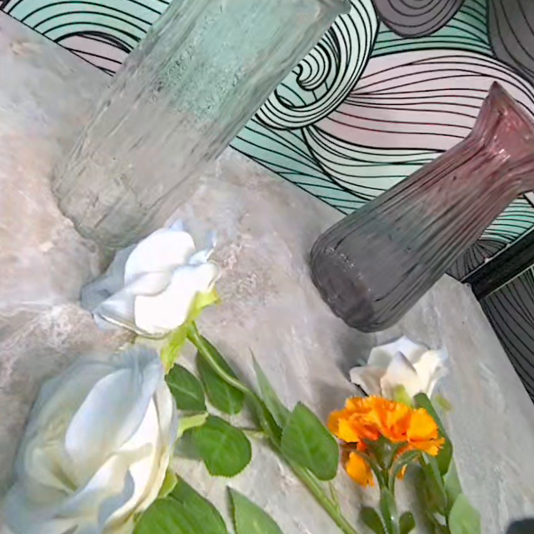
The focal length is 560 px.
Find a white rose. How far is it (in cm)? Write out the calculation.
Position in the image: (101, 426)
Endpoints: (24, 434), (163, 480)
Size in pixels = √((163 - 24)² + (480 - 434)²) = 146 px
True size ≈ 6.2 cm
Depth = focal length · true size / size in pixels = 560 · 6.2 / 146 = 23.8 cm
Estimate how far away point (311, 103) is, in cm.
61.9
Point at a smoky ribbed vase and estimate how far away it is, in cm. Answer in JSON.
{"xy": [262, 0], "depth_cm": 27.9}
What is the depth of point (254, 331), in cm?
42.0
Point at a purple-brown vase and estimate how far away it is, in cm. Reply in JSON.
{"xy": [389, 250], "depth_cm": 49.1}
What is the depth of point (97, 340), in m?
0.315
